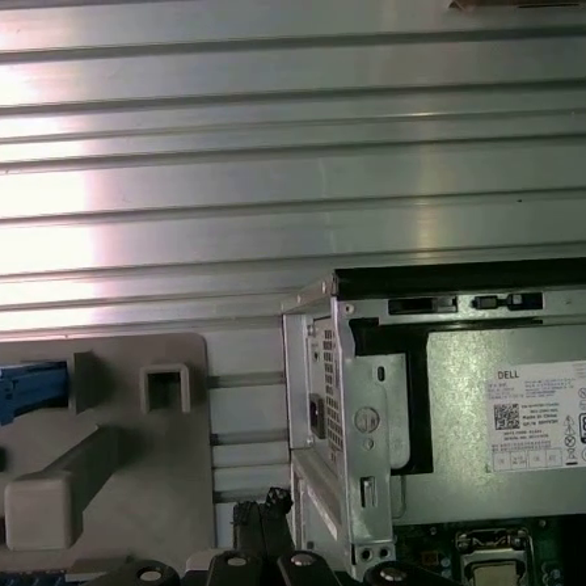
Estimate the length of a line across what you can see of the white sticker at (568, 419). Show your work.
Physical span ≈ 4.1 cm
Edge pixels: (565, 362), (572, 465)
Apparent span = √((572 - 565)² + (465 - 362)²) = 103 px
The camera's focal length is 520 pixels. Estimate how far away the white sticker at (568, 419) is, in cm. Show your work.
Depth = focal length × physical span / apparent span = 520 × 4.1 / 103 = 20.7 cm
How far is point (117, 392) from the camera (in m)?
0.352
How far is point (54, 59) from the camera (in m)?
0.364
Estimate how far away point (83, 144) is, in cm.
36.3
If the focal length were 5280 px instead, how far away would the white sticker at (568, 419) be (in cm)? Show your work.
Depth = focal length × physical span / apparent span = 5280 × 4.1 / 103 = 210.2 cm
